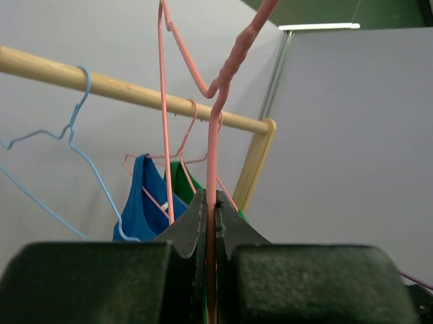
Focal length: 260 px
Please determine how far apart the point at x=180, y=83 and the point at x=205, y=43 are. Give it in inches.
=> 5.8 in
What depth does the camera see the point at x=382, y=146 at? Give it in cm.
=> 76.4 cm
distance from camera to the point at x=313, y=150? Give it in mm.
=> 915 mm
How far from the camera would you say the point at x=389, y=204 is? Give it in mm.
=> 740 mm
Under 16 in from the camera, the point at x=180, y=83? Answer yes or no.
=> No
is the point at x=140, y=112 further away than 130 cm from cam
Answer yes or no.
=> No
